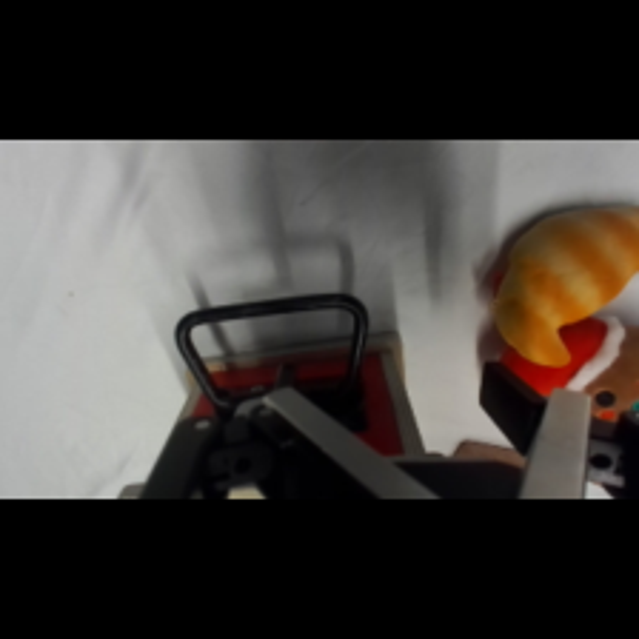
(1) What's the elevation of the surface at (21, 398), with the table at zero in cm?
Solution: Its height is 0.0 cm.
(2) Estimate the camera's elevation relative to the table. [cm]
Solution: The camera is at 20.9 cm.
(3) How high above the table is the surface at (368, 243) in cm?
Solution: It's 0.0 cm up.
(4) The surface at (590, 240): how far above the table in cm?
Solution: It's 3.1 cm up.
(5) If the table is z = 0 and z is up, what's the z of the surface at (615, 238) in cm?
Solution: Its height is 3.1 cm.
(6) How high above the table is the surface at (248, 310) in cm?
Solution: Its height is 4.8 cm.
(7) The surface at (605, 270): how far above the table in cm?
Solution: Its height is 3.9 cm.
